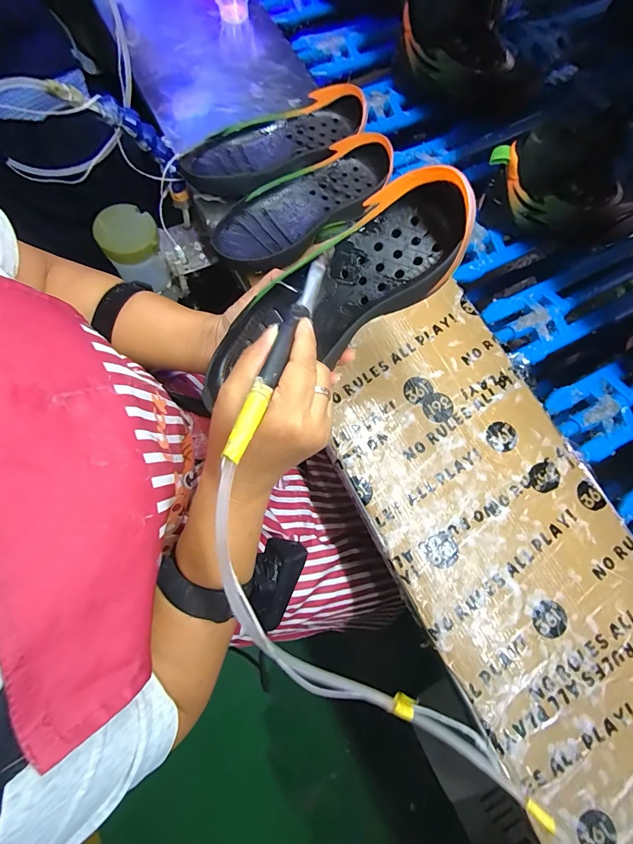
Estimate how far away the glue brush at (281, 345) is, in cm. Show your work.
Edge pixels: (329, 251), (228, 461)
Actual size parallel to the image plane ≈ 15.1 cm
Size in the image = √((329 - 228)² + (461 - 251)²) = 233 px
Focal length ≈ 360 px
Depth = focal length · actual size / size in the image = 360 · 15.1 / 233 = 23.3 cm
